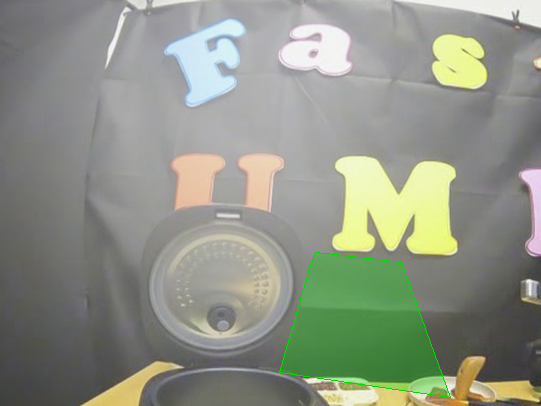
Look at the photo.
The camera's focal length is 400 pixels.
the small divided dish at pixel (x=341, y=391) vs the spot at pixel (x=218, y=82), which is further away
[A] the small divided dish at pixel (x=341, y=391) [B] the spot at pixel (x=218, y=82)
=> B
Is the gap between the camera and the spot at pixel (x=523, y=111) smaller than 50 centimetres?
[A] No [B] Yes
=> A
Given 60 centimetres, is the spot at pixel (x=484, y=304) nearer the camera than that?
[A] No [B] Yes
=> A
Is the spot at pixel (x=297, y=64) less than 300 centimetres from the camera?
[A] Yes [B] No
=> A
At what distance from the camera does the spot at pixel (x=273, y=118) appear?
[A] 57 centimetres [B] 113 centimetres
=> B
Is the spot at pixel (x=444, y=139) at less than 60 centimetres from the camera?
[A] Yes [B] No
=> B
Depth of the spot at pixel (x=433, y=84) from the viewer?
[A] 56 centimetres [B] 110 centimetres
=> B
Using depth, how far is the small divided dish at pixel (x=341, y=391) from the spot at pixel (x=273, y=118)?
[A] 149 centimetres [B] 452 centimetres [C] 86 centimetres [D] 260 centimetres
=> C
